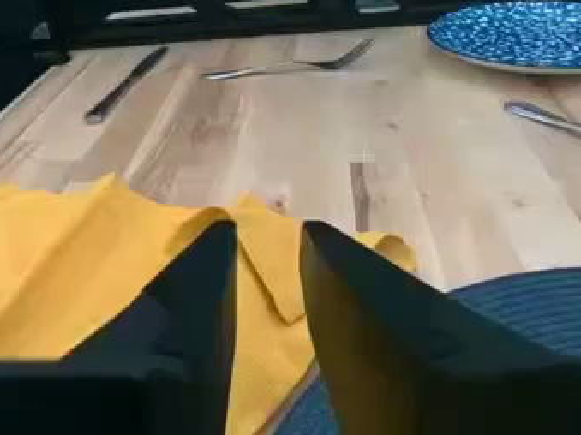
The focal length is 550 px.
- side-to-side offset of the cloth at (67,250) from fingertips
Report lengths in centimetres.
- 10.5 centimetres to the left.
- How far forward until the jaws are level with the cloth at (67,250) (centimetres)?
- 20.8 centimetres.
